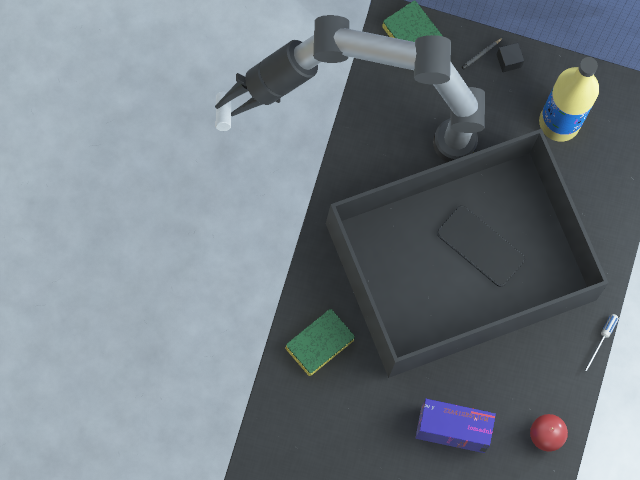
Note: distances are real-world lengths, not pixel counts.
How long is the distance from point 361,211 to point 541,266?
335mm

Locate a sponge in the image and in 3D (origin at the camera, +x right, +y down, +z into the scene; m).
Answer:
(320, 342), at (0.001, 0.179, 4.338)

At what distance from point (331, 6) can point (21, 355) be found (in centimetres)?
100.5

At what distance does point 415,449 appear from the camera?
4.33m

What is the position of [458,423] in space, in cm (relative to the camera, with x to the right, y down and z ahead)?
(23.8, 31.5, 427.3)

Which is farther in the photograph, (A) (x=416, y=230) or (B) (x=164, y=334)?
(B) (x=164, y=334)

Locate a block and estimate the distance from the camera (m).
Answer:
[510, 57], 4.498 m

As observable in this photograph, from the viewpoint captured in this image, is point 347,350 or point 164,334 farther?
point 164,334

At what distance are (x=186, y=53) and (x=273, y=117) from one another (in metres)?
0.23

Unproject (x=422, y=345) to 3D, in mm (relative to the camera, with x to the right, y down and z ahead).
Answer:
(180, 185, 4375)

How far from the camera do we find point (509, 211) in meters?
4.45

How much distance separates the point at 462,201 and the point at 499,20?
60.2 centimetres

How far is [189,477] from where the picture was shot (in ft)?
16.55

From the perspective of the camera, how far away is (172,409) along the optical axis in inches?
199.94

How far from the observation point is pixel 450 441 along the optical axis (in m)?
4.30

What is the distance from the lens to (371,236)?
14.511 feet

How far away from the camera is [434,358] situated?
171.28 inches

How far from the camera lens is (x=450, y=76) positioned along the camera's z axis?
410.6 cm
